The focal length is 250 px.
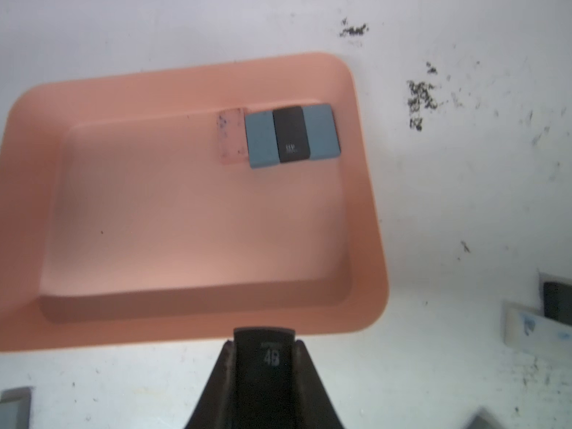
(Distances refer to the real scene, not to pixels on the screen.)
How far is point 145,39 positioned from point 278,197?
0.21 m

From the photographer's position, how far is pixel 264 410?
0.08 m

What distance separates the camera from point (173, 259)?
0.627 feet

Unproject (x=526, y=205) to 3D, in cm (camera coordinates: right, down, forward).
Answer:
(18.7, -0.7, 21.1)

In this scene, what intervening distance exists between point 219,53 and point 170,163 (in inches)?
4.62

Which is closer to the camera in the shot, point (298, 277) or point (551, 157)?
point (298, 277)

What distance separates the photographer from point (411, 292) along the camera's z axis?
0.19 metres

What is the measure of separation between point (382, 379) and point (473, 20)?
31.2 cm

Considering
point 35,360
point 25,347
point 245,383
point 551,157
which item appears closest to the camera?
point 245,383

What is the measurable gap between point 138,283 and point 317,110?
0.20m

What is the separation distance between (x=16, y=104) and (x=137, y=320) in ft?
0.61

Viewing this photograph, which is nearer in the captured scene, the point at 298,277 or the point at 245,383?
the point at 245,383

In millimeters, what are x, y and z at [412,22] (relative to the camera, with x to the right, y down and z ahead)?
(122, -175, 252)

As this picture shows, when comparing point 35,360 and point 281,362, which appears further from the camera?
point 35,360

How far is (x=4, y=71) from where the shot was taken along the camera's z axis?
231 mm

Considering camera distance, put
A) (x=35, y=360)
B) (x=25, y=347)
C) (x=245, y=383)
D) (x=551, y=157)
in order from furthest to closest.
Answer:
(x=551, y=157) > (x=35, y=360) > (x=25, y=347) > (x=245, y=383)

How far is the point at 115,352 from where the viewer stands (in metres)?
0.18

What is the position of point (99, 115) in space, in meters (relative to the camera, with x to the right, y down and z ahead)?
(-0.173, -0.086, 0.212)

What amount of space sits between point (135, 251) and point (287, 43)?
0.23m

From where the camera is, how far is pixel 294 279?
19.1cm

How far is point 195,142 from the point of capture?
8.43 inches

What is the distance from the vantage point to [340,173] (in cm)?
21.1

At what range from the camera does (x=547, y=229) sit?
0.21m
